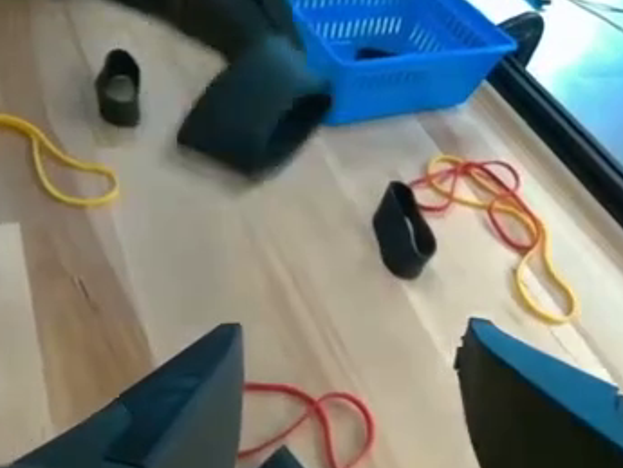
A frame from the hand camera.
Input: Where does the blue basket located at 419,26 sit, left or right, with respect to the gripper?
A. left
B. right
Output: B
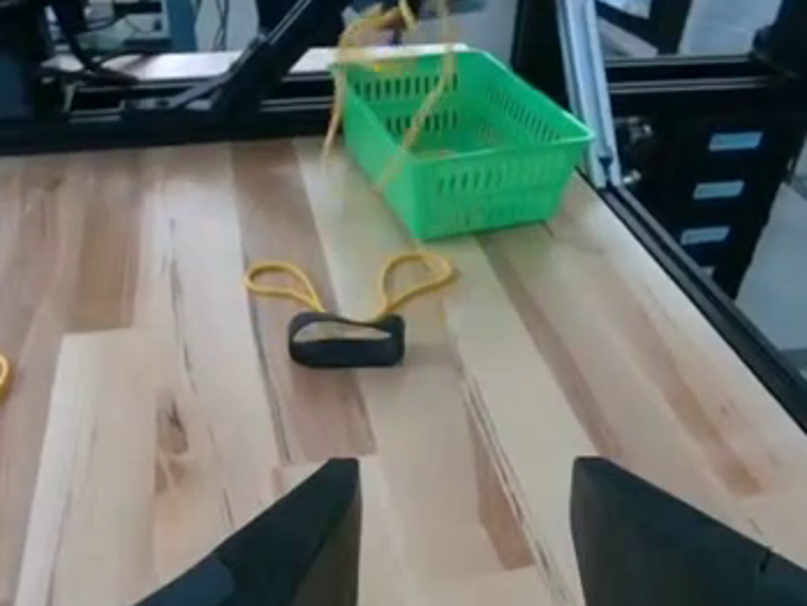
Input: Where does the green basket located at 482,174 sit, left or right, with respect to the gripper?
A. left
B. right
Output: B
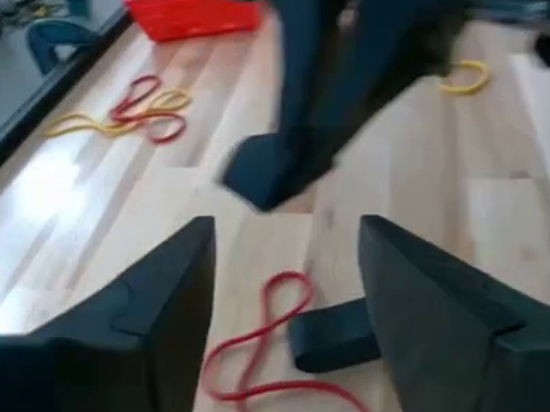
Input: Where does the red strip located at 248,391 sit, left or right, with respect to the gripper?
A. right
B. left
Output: B
